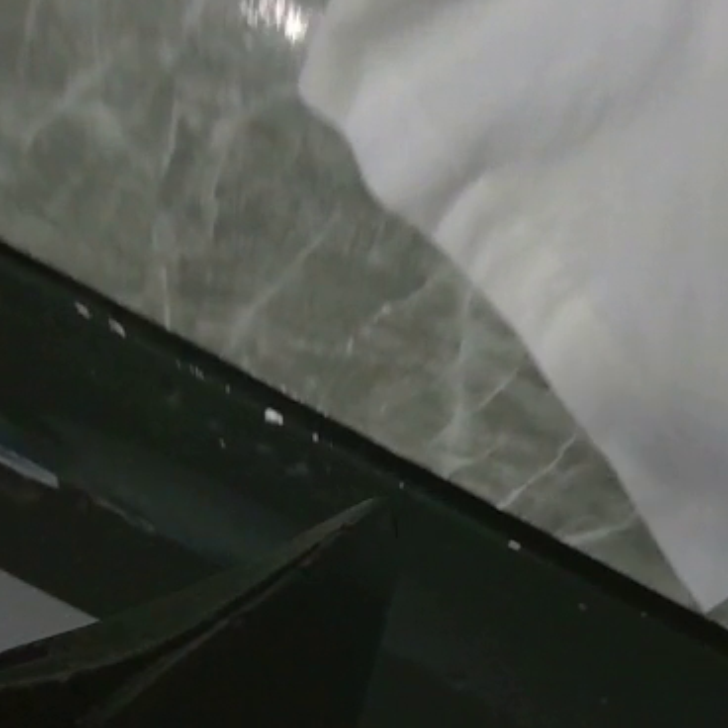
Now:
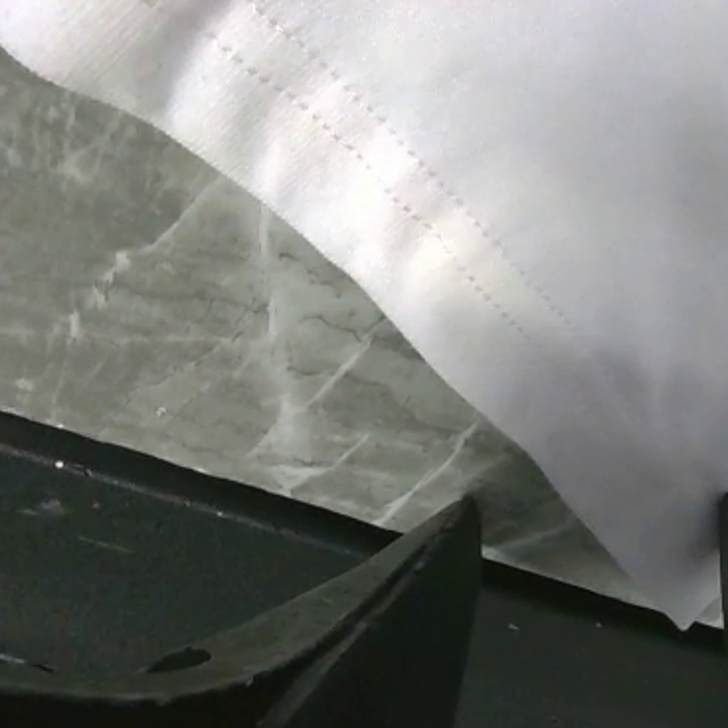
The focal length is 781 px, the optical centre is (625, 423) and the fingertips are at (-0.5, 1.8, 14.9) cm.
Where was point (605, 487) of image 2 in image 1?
[661, 493]
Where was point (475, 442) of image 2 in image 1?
[573, 449]
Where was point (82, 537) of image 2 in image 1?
[314, 493]
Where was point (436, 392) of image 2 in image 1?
[552, 411]
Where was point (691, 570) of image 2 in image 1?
[715, 570]
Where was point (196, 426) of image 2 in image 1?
[402, 420]
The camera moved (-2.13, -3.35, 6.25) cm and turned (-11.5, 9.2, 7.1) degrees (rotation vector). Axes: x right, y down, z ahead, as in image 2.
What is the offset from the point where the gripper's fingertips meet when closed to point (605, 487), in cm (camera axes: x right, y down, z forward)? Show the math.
Same point in image 1: (661, 493)
Lens distortion: small
With the camera's turn undone = (661, 493) rotated by (11.5, -9.2, -7.1) degrees = (534, 339)
Shift in y = 339 − 487 = -148 px
Pixels from centre = 339 − 423 = -84 px
Depth = (focal length × move down − pixels from centre × move ahead) / shift = (781 × (-3.35) − (-84) × 6.25) / (-148) = (-2616.35 − (-525)) / (-148) = -2091.35 / (-148) = 14.1 cm
Right of the camera = (x − centre x) × depth / focal length = (605 − 625) × 14.1 / 781 = -0.4 cm
Down from the camera = (y − centre y) × depth / focal length = (487 − 423) × 14.1 / 781 = 1.2 cm
From the fingertips = (right, down, depth) − fingertips = (-0.4, 1.2, 14.1) − (-0.5, 1.8, 14.9) = (0.1, -0.6, -0.8) cm
Is that point where the fingertips would close? yes
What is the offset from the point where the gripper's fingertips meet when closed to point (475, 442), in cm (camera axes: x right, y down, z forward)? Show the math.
Same point in image 1: (573, 449)
Lens distortion: small
With the camera's turn undone = (573, 449) rotated by (11.5, -9.2, -7.1) degrees = (437, 304)
Shift in y = 304 − 442 = -138 px
Pixels from centre = 304 − 423 = -119 px
Depth = (focal length × move down − pixels from centre × move ahead) / shift = (781 × (-3.35) − (-119) × 6.25) / (-138) = (-2616.35 − (-743.75)) / (-138) = -1872.6 / (-138) = 13.6 cm
Right of the camera = (x − centre x) × depth / focal length = (475 − 625) × 13.6 / 781 = -2.6 cm
Down from the camera = (y − centre y) × depth / focal length = (442 − 423) × 13.6 / 781 = 0.3 cm
From the fingertips = (right, down, depth) − fingertips = (-2.6, 0.3, 13.6) − (-0.5, 1.8, 14.9) = (-2.1, -1.5, -1.3) cm
Is that point where the fingertips would close? no
